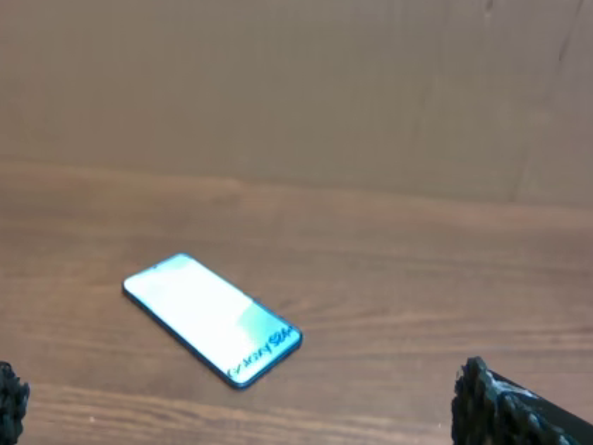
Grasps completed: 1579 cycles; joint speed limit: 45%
Operator: What's the distance to point column 208, row 27 from the camera position, in centimetres? No need to be exact.
Robot: 55
Operator: Quick one: depth of point column 558, row 101, in centimetres? No need to be exact.
Robot: 60
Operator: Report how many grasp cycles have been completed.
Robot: 1579 grasp cycles have been completed.
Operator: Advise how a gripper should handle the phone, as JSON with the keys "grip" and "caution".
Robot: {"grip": "hold it gently by its long side edges", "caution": "avoid pressing hard on or scratching the screen"}
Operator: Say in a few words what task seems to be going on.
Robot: Probably reaching to pick up a phone.
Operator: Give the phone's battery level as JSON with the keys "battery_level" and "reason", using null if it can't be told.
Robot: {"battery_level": null, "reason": "the photo doesn't show how charged the phone is"}
Operator: Depth estimate for the brown wall located at column 243, row 69, please. [centimetres] No need to be exact.
Robot: 57
